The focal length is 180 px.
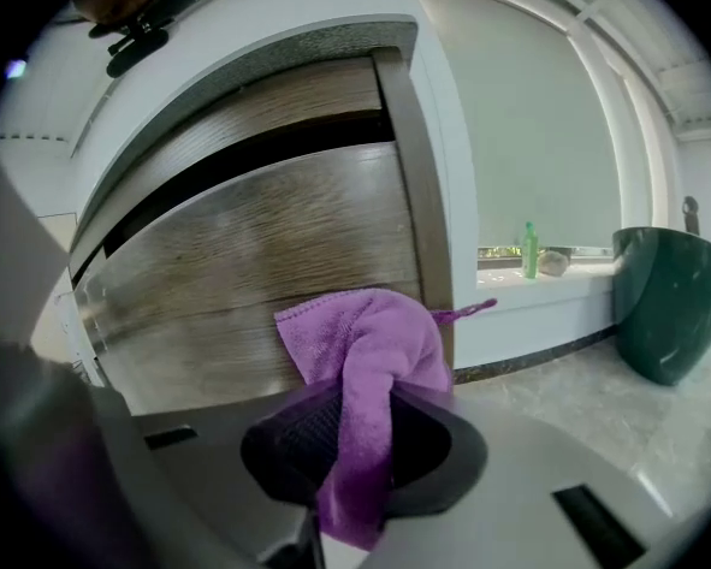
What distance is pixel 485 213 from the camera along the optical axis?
611 mm

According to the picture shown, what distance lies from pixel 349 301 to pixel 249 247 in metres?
0.065

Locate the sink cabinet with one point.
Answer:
[253, 259]

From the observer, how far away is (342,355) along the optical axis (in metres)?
0.104

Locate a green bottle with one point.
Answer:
(529, 249)

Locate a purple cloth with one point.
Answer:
(369, 368)

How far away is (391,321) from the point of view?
0.328 ft

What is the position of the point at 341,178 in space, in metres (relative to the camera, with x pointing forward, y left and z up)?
(0.087, 0.008, 0.055)

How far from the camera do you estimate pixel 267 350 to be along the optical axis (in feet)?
0.344

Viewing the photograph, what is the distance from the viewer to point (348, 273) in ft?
0.316

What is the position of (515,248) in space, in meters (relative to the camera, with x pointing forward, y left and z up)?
(0.666, -0.739, 0.175)

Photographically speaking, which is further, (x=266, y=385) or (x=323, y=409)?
(x=266, y=385)

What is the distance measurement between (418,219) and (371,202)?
2.6 cm

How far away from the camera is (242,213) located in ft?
0.292

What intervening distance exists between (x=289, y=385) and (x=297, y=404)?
1.94 inches

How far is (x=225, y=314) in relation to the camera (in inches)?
3.93

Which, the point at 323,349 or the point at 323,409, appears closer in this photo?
the point at 323,409

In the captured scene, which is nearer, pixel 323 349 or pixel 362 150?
pixel 362 150

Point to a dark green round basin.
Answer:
(673, 298)

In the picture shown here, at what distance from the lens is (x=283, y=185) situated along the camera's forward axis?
0.286ft

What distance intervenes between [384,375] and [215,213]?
13.2 centimetres
